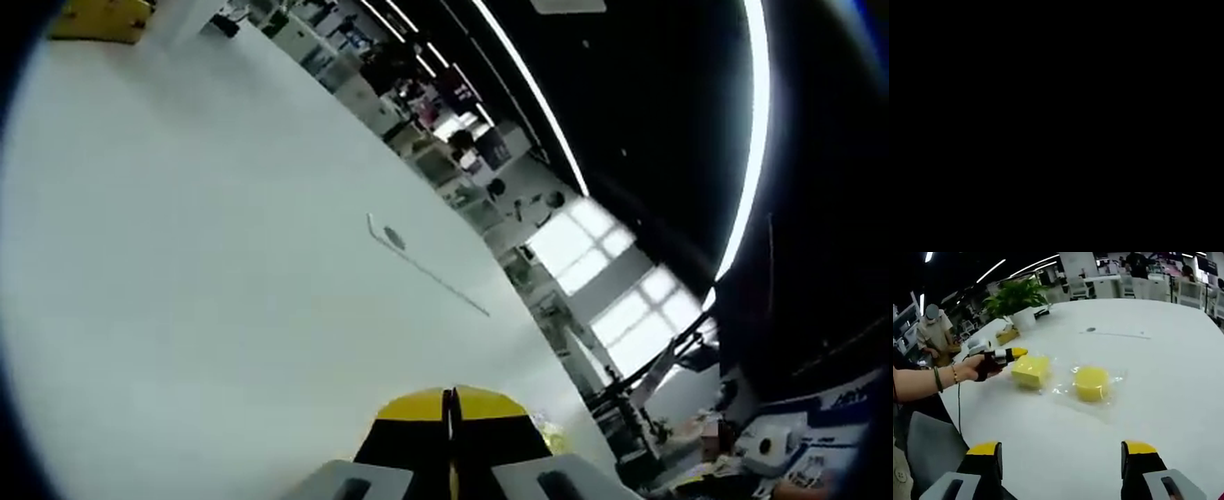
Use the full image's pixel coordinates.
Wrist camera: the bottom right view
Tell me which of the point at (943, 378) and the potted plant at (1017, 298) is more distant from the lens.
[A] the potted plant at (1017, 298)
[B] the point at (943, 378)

[A] the potted plant at (1017, 298)

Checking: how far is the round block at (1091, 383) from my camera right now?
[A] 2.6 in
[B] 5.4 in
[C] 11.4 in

[C] 11.4 in

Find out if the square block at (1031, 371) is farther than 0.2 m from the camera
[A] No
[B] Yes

[B] Yes

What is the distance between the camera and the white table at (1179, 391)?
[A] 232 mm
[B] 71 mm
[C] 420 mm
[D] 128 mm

[A] 232 mm

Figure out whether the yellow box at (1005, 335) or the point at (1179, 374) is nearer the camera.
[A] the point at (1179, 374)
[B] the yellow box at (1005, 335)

[A] the point at (1179, 374)

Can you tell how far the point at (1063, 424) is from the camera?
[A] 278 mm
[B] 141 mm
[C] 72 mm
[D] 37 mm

[A] 278 mm

